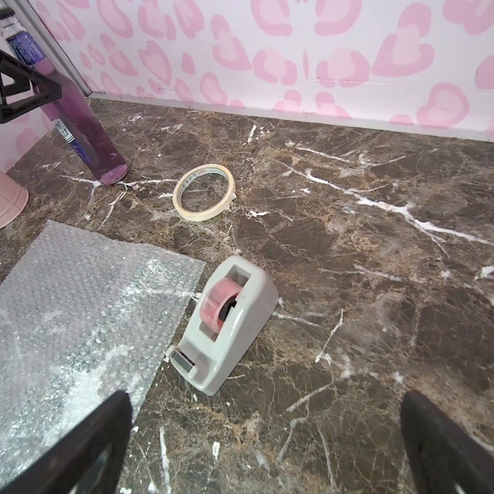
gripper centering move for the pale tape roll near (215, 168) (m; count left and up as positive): (0.075, 0.002)
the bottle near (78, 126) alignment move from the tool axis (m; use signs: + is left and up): (0.254, 0.058)
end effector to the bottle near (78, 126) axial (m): 0.338
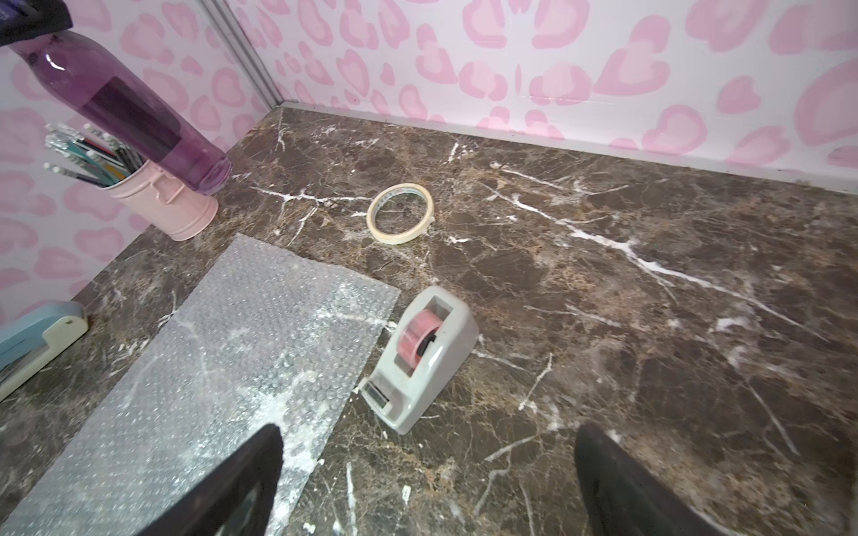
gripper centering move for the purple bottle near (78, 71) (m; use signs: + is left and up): (0.264, 0.111)
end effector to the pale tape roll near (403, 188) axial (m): 0.362
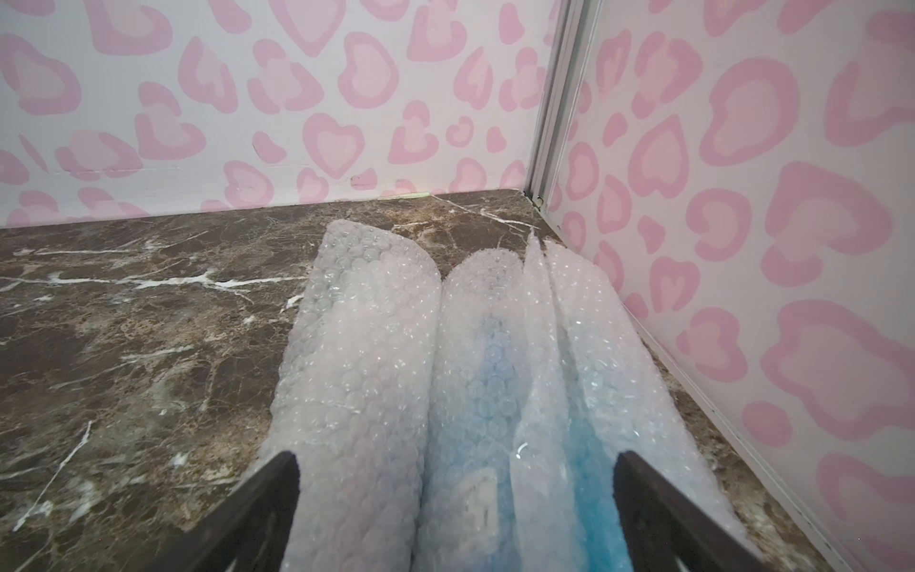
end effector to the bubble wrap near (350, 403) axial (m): 0.051
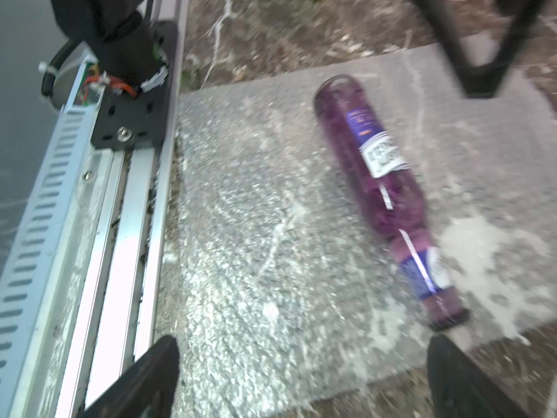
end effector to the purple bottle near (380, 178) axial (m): 0.141
